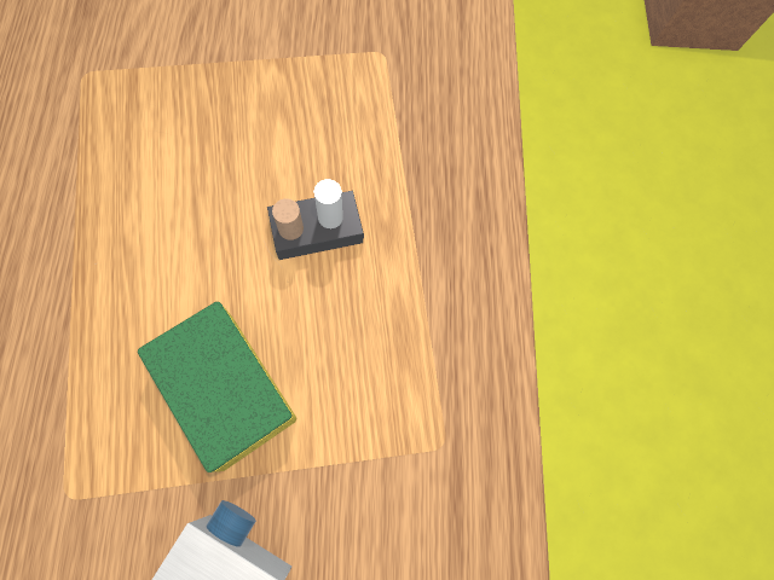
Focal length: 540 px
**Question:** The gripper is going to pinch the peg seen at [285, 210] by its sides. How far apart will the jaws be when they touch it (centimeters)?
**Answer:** about 2.0 centimetres

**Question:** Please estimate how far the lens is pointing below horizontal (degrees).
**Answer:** about 72°

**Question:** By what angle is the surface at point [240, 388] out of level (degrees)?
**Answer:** about 0°

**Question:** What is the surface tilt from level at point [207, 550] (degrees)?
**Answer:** about 0°

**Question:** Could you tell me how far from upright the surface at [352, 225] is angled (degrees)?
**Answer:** about 90°

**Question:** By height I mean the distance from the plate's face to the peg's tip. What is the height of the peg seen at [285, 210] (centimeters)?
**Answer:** about 3.2 centimetres

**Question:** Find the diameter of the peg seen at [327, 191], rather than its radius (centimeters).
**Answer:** about 2.0 centimetres

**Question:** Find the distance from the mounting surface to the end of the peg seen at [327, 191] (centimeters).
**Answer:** about 4.3 centimetres

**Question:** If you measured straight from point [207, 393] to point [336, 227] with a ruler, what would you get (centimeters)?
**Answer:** about 15.7 centimetres

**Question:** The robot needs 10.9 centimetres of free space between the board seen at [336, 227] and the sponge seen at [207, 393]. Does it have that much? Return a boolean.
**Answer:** false

